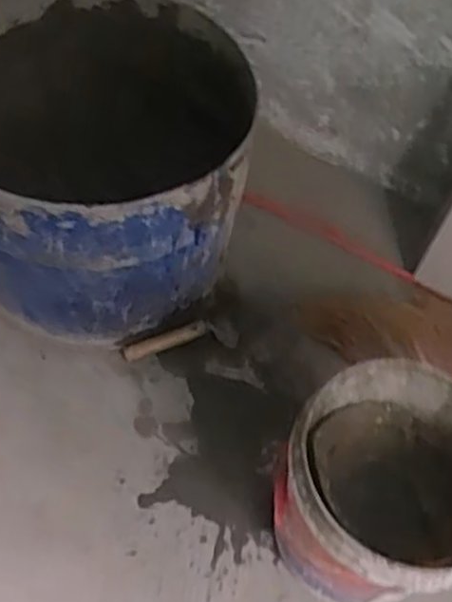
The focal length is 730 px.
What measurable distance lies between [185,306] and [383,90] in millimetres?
585

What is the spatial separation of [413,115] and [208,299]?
0.558 m

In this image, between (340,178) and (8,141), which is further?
(340,178)

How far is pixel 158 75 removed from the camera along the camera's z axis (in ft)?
4.557

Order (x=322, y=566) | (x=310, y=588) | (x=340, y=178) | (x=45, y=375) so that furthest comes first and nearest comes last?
(x=340, y=178) → (x=45, y=375) → (x=310, y=588) → (x=322, y=566)

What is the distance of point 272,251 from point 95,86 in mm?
506

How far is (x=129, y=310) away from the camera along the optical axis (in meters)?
1.346

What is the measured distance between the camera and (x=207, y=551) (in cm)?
127.0

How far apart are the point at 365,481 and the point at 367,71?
79.0 centimetres

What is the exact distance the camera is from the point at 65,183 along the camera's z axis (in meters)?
1.499

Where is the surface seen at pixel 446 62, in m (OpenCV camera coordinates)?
(0.397, -0.431, 1.320)

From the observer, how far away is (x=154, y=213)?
111.3 centimetres

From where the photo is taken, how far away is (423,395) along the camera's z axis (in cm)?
112.5

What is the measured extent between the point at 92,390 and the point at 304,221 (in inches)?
23.68

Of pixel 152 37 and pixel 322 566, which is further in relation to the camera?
pixel 152 37

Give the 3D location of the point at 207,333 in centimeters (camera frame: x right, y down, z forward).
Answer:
(-3.7, 6.3, 144.1)

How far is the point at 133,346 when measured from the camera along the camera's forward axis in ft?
4.590

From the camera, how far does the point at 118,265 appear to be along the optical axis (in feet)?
3.903

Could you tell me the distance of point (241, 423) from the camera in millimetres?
1486

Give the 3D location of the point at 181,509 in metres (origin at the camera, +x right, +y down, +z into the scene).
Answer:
(-0.078, 0.362, 1.295)

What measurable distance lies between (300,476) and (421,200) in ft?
2.835

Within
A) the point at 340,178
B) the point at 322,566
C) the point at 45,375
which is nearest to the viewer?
the point at 322,566

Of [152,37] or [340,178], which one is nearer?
[152,37]
